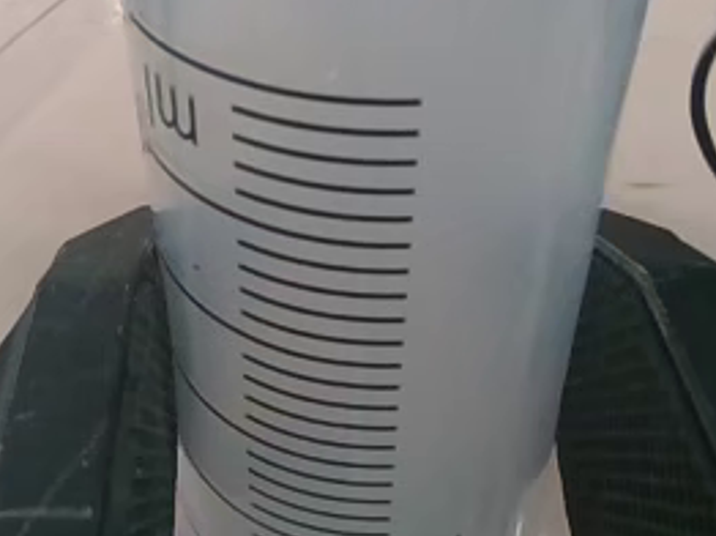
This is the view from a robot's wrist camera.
- From the camera, how far is the surface at x=474, y=466, in centimeters? Answer in JSON.
- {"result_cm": 8.2}
- How far does the camera sit from the surface at x=301, y=433, in centimeters? Answer in JSON.
- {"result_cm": 7.8}
- What's the camera depth reading for the surface at x=438, y=47, in centimeters? Answer in JSON.
- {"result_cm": 6.0}
- Using depth, how far is the surface at x=438, y=47 from the surface at x=301, y=433, in centimeters? Answer in JSON.
- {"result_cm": 3.1}
- Say how far the surface at x=107, y=392 is from the surface at x=476, y=31. Measure in centimeters. Answer in JSON.
- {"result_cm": 3.1}
- Estimate how far the surface at x=474, y=466 lies from the surface at x=176, y=313 in the physical scene. Measure in centimeters. Answer in JSON.
- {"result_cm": 2.5}
